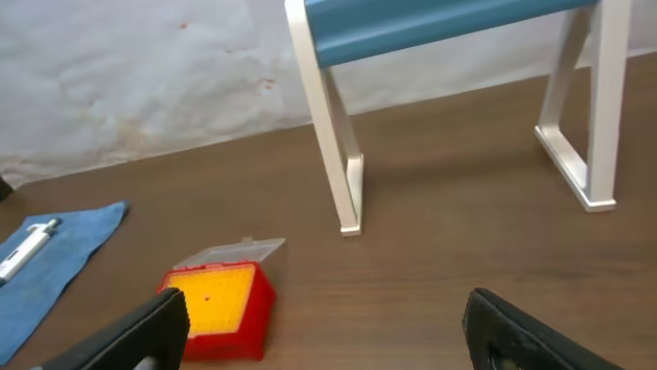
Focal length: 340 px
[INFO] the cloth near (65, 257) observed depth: 593 millimetres
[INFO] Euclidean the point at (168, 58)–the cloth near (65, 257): 416 millimetres
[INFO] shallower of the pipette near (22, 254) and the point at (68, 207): the pipette near (22, 254)
